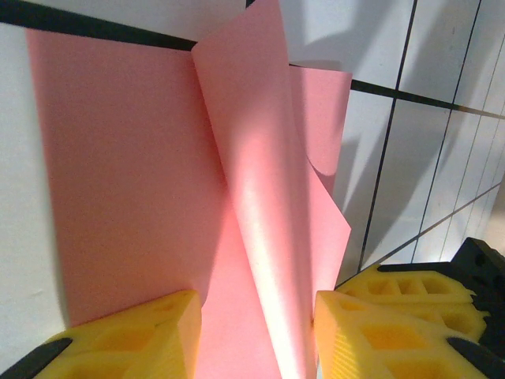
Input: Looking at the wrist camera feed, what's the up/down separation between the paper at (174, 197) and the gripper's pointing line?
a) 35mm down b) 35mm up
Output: b) 35mm up
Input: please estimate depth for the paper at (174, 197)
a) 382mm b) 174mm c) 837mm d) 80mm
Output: d) 80mm
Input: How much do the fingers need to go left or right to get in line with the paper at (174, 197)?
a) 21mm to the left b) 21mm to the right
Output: a) 21mm to the left
